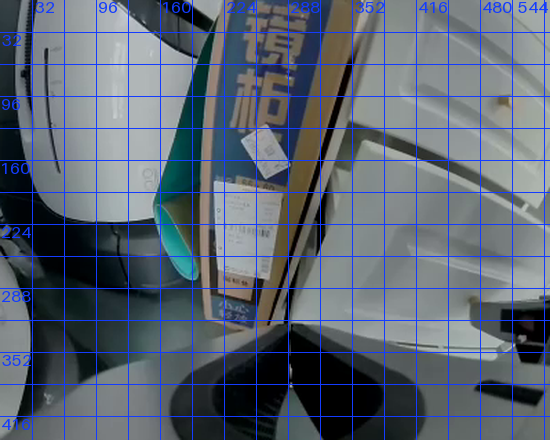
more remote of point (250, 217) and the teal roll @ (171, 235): The teal roll @ (171, 235).
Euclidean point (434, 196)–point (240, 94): 22.4 centimeters.
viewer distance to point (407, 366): 5.7 centimeters.
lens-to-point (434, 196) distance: 12.6 centimeters.
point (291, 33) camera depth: 18.0 centimeters.
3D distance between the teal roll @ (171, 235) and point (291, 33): 36.2 centimeters.
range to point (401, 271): 16.9 centimeters.
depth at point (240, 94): 22.3 centimeters.
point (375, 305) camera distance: 20.2 centimeters.
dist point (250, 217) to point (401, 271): 21.6 centimeters.
